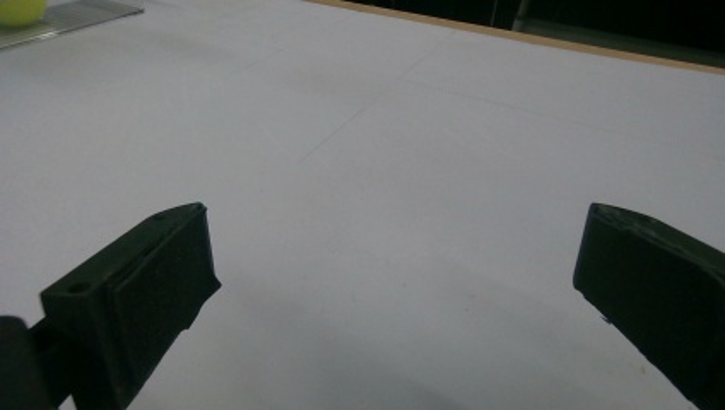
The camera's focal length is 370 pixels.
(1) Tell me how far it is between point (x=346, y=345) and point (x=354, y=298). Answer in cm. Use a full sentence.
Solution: Measured point to point, point (x=346, y=345) and point (x=354, y=298) are 2.0 cm apart.
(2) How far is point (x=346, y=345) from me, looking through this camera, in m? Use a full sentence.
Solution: Point (x=346, y=345) has a depth from the camera of 0.132 m.
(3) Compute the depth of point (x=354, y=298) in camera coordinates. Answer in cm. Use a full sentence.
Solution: In camera coordinates, point (x=354, y=298) has a depth of 14.7 cm.
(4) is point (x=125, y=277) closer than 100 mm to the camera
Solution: yep
